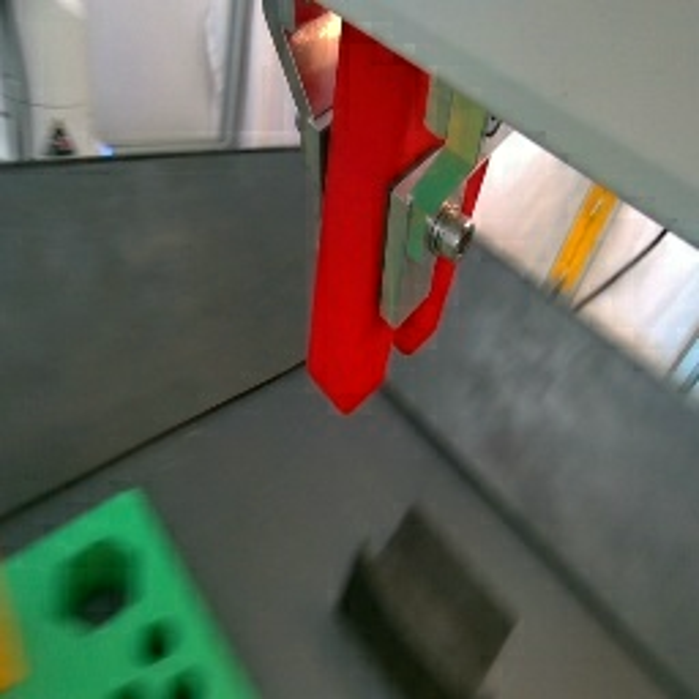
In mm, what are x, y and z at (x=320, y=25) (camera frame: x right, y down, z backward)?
(-5, -64, -110)

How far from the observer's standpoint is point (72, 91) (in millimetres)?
509

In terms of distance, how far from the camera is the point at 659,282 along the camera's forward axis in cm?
54.9

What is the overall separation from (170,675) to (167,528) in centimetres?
12.7

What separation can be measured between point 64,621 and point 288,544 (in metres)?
0.180

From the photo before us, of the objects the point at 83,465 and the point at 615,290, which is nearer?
the point at 83,465

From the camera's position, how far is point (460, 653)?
0.373 meters

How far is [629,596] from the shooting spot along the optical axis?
442mm

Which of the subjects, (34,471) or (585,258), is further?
(585,258)

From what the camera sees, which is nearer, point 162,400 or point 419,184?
point 419,184

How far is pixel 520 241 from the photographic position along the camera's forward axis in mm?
643

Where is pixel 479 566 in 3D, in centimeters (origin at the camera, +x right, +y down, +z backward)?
(14.5, 16.9, -44.6)

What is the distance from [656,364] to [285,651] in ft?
1.760

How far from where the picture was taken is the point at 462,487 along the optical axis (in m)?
0.513

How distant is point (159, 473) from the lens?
410 mm

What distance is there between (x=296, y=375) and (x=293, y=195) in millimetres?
178

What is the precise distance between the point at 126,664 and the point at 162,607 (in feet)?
0.106

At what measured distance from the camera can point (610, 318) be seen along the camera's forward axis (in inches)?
23.22

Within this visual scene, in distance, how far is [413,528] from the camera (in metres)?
0.419

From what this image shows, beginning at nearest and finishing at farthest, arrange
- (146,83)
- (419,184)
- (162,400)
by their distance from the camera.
(419,184)
(162,400)
(146,83)

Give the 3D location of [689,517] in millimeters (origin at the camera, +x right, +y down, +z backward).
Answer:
(366, 130, -445)

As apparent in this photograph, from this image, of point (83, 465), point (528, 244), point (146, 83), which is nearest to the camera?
point (83, 465)

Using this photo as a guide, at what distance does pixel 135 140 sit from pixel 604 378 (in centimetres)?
95.0
